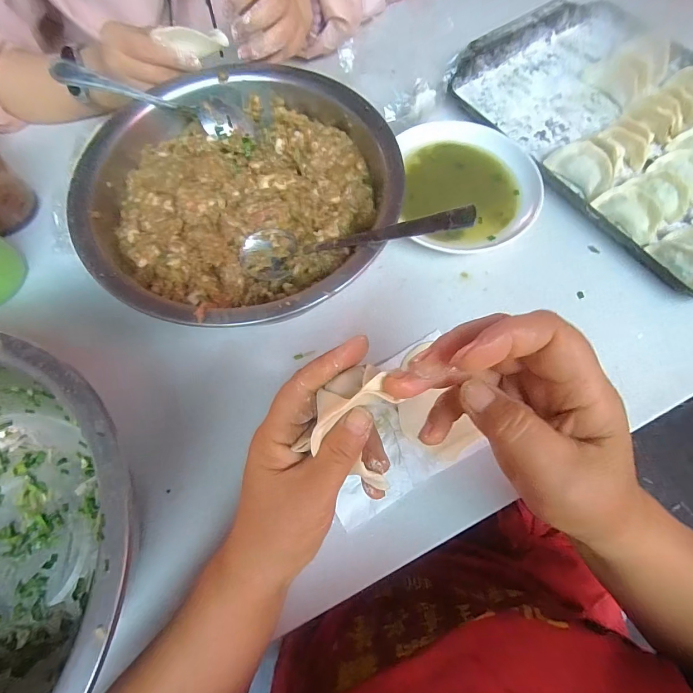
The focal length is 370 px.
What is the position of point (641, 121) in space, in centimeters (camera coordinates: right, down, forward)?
(34.6, -26.3, 43.9)

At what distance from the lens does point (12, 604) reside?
27.0 centimetres

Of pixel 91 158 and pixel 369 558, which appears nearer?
pixel 369 558

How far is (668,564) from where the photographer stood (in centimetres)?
18.6

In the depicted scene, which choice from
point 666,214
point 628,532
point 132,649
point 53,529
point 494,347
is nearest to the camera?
point 494,347

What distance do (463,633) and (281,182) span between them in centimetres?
39.1

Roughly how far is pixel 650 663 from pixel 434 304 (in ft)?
0.97

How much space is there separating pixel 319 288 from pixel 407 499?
0.18 m

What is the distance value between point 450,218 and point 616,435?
0.514 ft

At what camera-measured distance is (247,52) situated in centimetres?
36.1

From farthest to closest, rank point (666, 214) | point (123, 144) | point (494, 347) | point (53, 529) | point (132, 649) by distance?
1. point (666, 214)
2. point (123, 144)
3. point (53, 529)
4. point (132, 649)
5. point (494, 347)

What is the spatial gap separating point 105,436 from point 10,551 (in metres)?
0.18

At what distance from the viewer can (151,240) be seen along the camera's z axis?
0.31 m

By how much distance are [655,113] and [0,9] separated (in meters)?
0.76

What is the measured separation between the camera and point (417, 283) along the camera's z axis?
372 millimetres

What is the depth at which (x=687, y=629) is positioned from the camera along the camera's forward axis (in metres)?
0.21

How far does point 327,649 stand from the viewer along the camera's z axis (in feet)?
1.06

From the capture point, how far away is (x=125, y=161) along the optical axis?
336 millimetres

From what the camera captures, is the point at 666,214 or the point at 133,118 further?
the point at 666,214

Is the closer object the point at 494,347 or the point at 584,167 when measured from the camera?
the point at 494,347

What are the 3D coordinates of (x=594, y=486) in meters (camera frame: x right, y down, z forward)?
(0.104, 0.059, 0.152)

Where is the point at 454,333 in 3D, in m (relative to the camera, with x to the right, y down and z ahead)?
(0.051, -0.006, 0.175)
